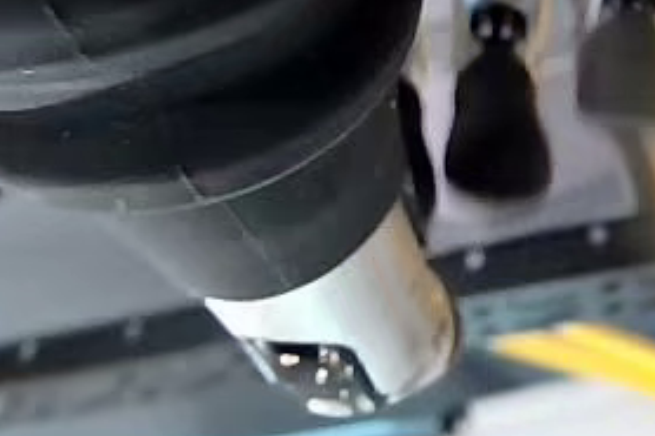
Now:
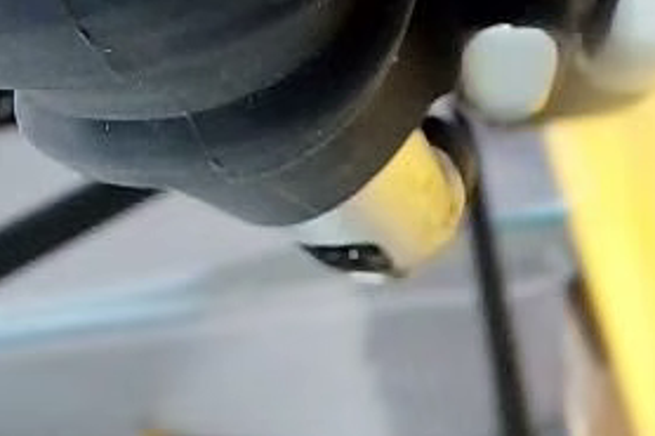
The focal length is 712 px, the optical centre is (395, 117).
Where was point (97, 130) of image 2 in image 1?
on the gripper
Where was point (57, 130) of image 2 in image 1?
on the gripper
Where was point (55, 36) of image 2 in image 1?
on the gripper
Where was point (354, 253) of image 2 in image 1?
on the gripper
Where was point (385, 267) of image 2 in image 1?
on the gripper
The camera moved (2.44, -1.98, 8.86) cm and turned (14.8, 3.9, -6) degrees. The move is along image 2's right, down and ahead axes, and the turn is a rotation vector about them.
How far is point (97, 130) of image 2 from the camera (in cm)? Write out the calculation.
Match in image 1: it moves with the camera, so can't triangulate
Estimated depth ≈ 7.4 cm
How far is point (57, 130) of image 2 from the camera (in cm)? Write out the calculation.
Match in image 1: it moves with the camera, so can't triangulate
Estimated depth ≈ 7.5 cm
